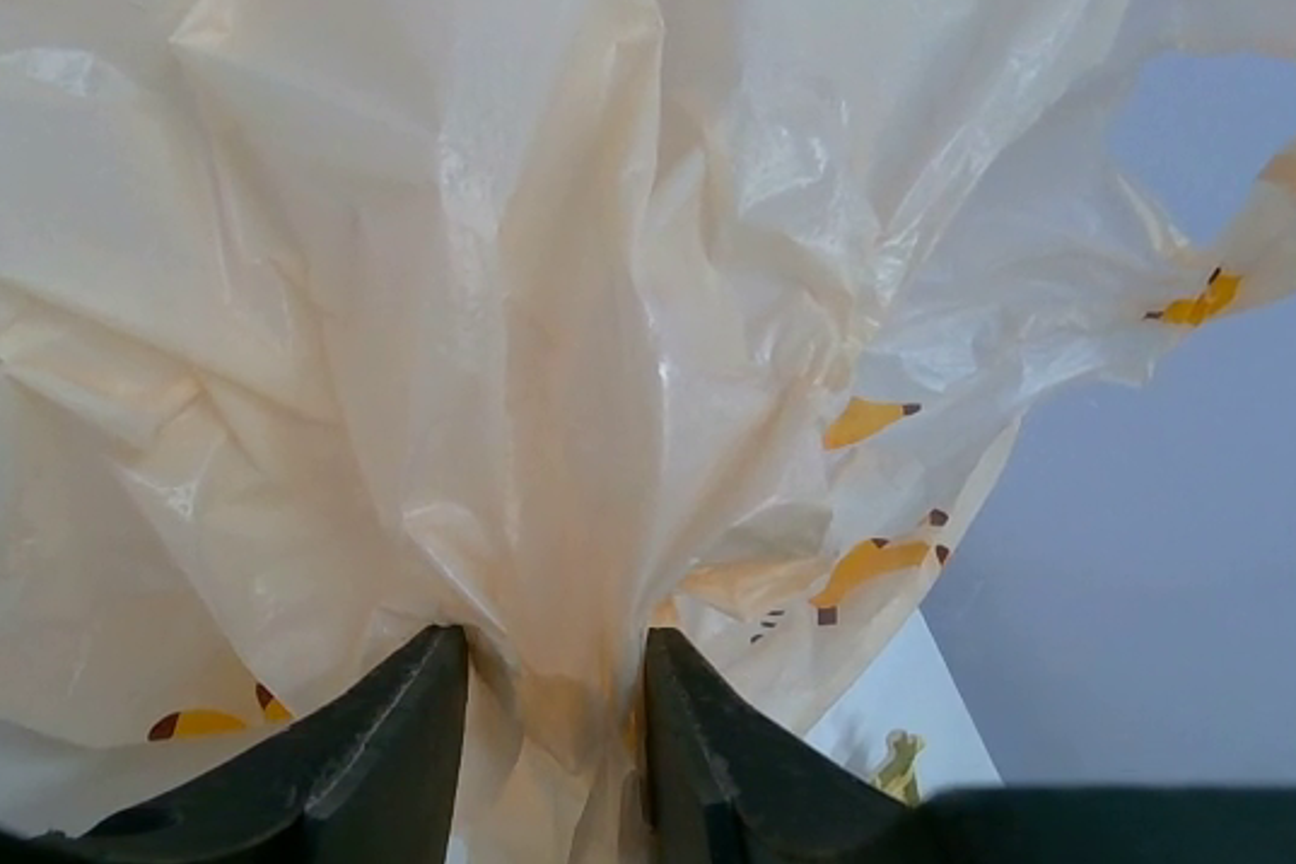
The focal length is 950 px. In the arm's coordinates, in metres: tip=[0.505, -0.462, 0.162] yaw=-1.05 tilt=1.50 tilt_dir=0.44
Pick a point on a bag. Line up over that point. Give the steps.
Bag: at (305, 302)
Spot straight below the gripper: (551, 643)
Error right in the image ≈ -0.050 m
Error up in the image ≈ 0.042 m
Image right, in the arm's axes = (cos(yaw), sin(yaw)) = (cos(-1.05), sin(-1.05)) = (0.498, -0.867)
Image up, in the arm's axes = (-sin(yaw), cos(yaw)) = (0.867, 0.498)
Move = error right × image right + error up × image up = -0.050 × (0.498, -0.867) + 0.042 × (0.867, 0.498) = (0.012, 0.064) m
Target = tip + move = (0.505, -0.462) + (0.012, 0.064) = (0.517, -0.398) m
Length of the move = √(0.012² + 0.064²) = 0.065 m
Lined up before the move (within 0.02 m)? 0.065 ≥ 0.02, so no
